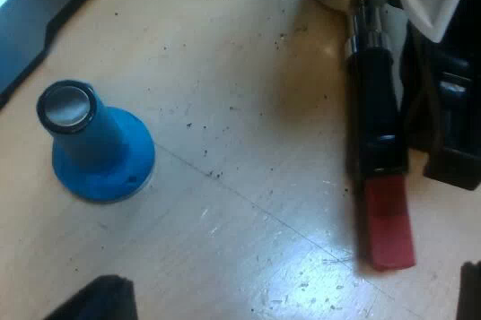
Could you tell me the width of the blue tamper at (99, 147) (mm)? 47mm
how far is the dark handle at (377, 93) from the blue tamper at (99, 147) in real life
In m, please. 0.141m
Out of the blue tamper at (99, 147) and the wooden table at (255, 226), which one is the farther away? The wooden table
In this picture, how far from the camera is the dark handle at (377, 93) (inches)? 11.2in
